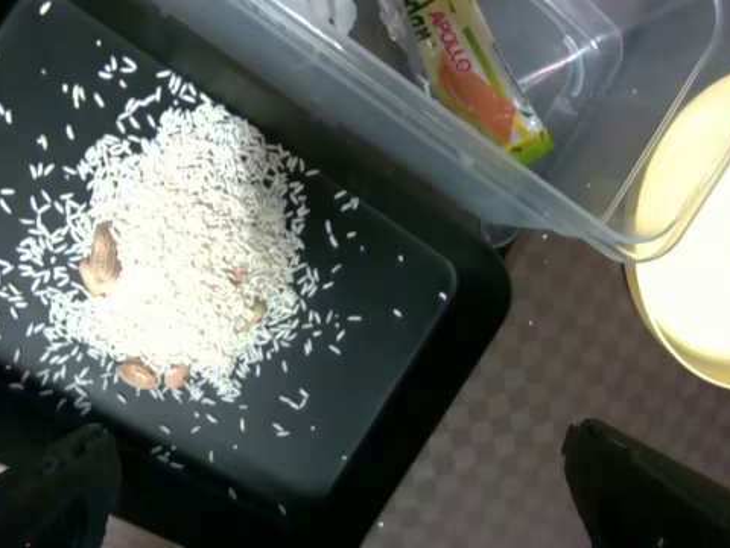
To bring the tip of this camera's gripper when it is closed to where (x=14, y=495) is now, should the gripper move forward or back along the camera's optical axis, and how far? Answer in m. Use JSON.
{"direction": "back", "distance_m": 0.027}

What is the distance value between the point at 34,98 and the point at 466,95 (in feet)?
0.664

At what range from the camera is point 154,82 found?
0.225 m

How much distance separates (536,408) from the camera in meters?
0.292

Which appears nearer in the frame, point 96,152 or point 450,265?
point 96,152

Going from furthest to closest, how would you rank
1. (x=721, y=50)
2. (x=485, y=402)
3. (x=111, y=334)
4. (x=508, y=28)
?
(x=485, y=402)
(x=508, y=28)
(x=111, y=334)
(x=721, y=50)

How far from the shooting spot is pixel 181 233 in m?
0.234

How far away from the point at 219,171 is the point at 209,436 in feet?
0.439

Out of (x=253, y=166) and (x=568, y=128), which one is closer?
(x=253, y=166)

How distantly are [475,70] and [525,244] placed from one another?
9.6 cm

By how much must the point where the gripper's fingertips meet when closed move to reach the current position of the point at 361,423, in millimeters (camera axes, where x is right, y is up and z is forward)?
(4, -47, 172)

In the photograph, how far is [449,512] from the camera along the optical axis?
0.285m

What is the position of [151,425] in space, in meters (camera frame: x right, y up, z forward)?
(-0.107, -0.076, 0.241)

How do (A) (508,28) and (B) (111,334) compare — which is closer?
(B) (111,334)

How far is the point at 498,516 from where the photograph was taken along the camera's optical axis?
0.962 feet

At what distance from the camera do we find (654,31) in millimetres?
254

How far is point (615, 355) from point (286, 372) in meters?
0.195

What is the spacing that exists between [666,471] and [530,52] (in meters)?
0.245

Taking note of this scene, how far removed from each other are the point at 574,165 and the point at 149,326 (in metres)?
0.223

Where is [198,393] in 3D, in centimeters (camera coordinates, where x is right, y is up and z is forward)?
(-8.4, -6.0, 24.4)

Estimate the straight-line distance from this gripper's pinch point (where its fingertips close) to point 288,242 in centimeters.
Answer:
16.3

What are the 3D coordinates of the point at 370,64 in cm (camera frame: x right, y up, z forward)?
(0.1, 6.1, 14.5)

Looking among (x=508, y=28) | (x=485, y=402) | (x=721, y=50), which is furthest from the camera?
(x=485, y=402)

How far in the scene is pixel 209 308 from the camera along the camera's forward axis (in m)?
0.240

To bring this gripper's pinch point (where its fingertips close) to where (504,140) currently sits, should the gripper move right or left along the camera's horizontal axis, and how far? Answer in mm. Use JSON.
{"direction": "right", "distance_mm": 75}

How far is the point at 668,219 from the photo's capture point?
0.176 metres

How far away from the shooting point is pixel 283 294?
0.816 ft
